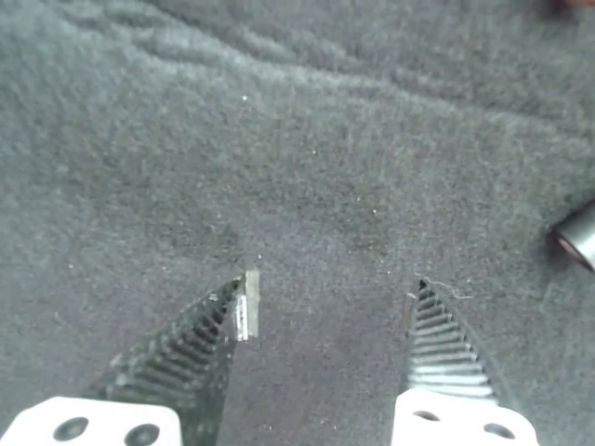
The surface at (189, 212) has a depth from the camera of 13.1 centimetres.
The surface at (524, 285) and the surface at (233, 46) are 12.0 centimetres apart.
The segment joining the surface at (122, 86) and the surface at (189, 212) has a length of 4.0 centimetres.
Along the camera's viewing axis, the surface at (252, 107) is 11.8 centimetres out.
The distance of the surface at (381, 104) from the surface at (401, 256) is about 5.0 centimetres.
The range from the camera to the surface at (524, 285) is 14.3 centimetres.
The range from the camera to the surface at (401, 256) is 13.8 centimetres.
